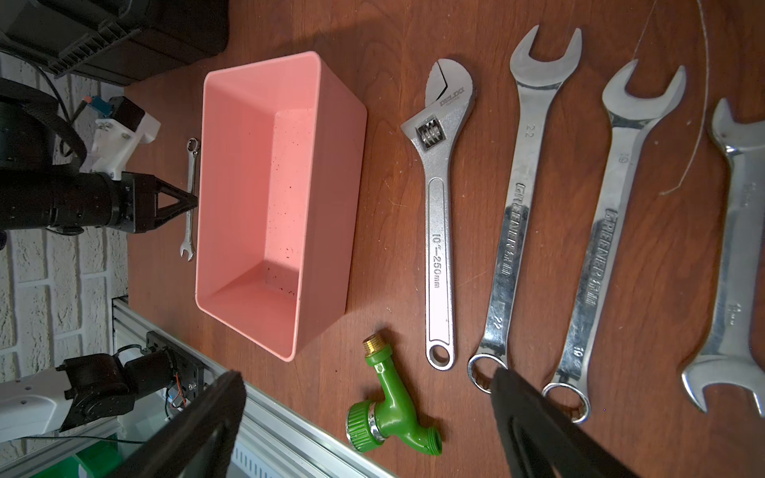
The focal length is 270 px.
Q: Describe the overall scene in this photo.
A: Several metal wrenches lie on a brown wood-look surface next to an open pink container and a green tap-like fitting. Black and white robotic equipment is visible on the left, in front of a white brick-patterned wall. Dark gripper fingers reach in from the bottom edge.
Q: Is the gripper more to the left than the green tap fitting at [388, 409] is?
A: yes
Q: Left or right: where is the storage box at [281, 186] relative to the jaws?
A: left
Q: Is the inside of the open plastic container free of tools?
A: Yes, it looks empty.
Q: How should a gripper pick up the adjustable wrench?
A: Close the jaws across the narrow sides of its handle, then lift it steadily.
